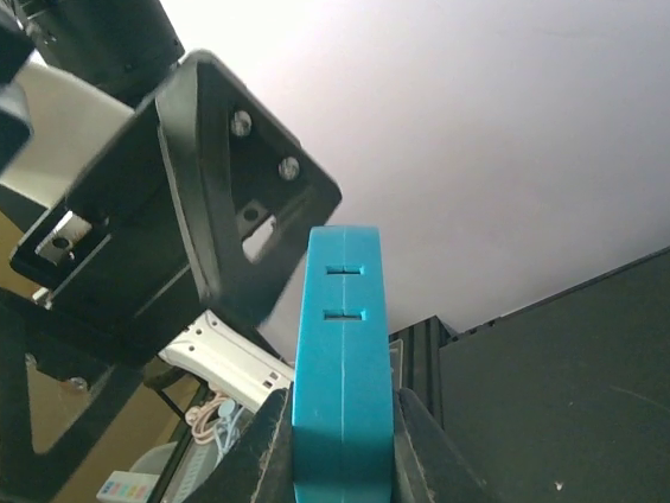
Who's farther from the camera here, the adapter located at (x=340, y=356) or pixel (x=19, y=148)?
pixel (x=19, y=148)
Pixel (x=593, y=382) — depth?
47.6 centimeters
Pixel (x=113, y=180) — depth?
15.2 centimeters
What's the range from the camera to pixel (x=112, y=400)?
15.7 centimeters
